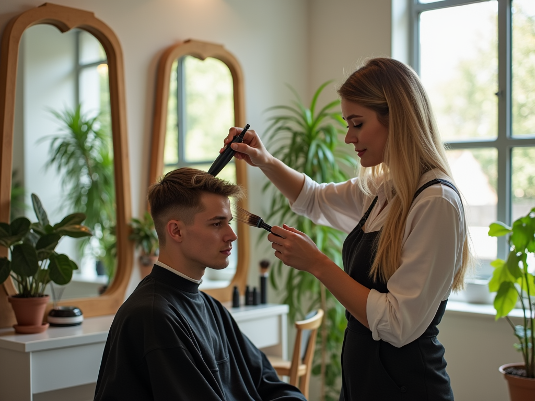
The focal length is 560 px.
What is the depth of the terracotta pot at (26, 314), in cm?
245.9
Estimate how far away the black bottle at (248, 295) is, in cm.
329.3
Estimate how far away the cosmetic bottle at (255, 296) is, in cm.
328.9
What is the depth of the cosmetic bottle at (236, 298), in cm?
321.5
